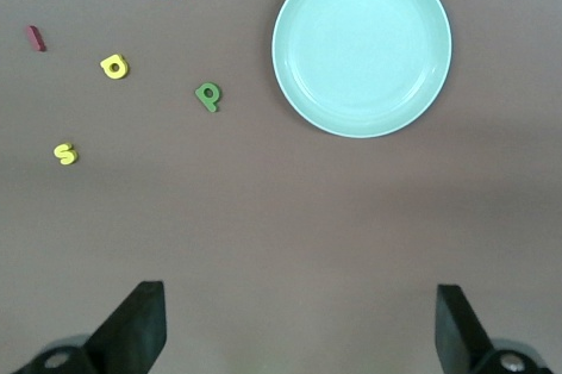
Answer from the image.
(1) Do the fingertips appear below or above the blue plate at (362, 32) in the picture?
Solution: Below
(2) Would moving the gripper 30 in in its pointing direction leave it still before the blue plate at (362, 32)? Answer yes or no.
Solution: No
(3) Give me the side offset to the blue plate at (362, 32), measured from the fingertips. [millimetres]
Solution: Right by 45 mm
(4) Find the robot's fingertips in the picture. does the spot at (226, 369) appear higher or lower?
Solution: Lower
